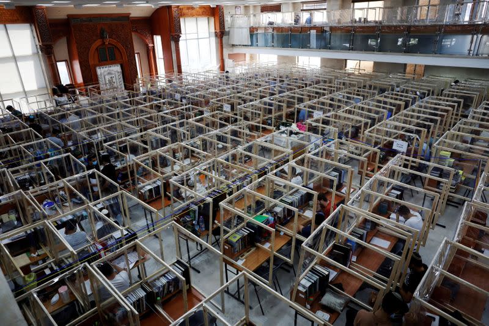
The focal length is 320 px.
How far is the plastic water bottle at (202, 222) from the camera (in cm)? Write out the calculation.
Edges: (200, 215), (202, 231)
Real size: about 34.7 cm
Size in the image = sqrt((202 - 200)^2 + (231 - 215)^2) = 16 px
Distance = focal length * real size / size in the image = 320 * 34.7 / 16 = 694.0 cm
